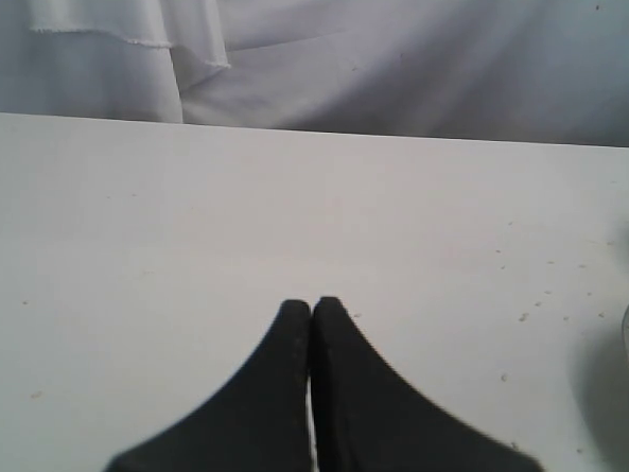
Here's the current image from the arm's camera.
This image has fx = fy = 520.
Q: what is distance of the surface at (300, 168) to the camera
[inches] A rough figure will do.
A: The depth is 22 inches.
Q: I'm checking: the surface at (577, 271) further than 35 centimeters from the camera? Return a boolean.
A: true
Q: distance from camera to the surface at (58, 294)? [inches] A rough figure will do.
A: It's roughly 16 inches from the lens.
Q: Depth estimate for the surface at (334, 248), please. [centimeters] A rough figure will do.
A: The surface at (334, 248) sits about 45 centimeters away.
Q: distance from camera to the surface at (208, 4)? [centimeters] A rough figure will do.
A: 68 centimeters.
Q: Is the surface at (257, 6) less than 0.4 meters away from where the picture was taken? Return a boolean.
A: false
